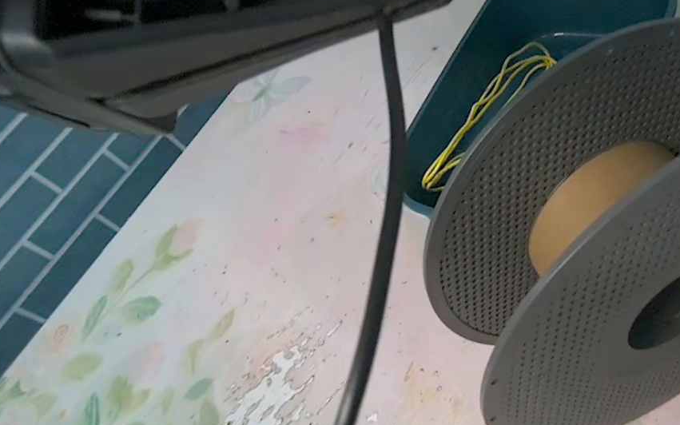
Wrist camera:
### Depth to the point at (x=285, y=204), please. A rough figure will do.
About 57 centimetres

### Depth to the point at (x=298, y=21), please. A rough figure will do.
About 11 centimetres

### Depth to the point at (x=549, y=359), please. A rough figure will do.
About 20 centimetres

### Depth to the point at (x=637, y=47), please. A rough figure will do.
About 20 centimetres

